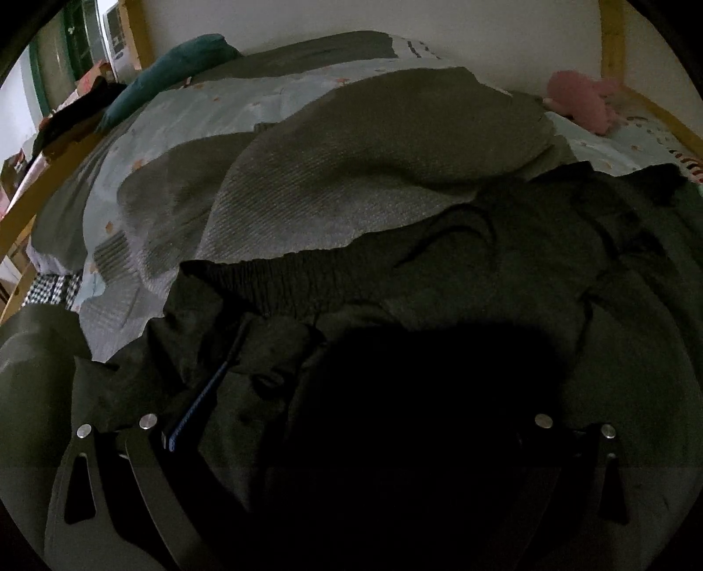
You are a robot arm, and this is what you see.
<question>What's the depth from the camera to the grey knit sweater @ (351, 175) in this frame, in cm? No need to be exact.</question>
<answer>Maybe 19 cm.</answer>
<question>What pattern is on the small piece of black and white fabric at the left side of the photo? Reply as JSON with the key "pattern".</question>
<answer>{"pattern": "checkered"}</answer>
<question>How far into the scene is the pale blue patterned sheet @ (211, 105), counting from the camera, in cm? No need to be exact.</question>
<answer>I'd estimate 32 cm.</answer>
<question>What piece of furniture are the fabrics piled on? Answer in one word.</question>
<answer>Bed</answer>
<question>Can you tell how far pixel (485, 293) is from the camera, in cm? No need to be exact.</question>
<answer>I'd estimate 13 cm.</answer>
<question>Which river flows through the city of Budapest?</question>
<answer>The Danube flows through Budapest.</answer>
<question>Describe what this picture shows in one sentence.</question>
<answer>A black garment with a gathered waistband lies in front of the camera, with rumpled grey fabric, patterned bedding and a pink soft object behind it.</answer>
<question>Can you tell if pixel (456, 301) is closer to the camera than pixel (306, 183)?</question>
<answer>yes</answer>
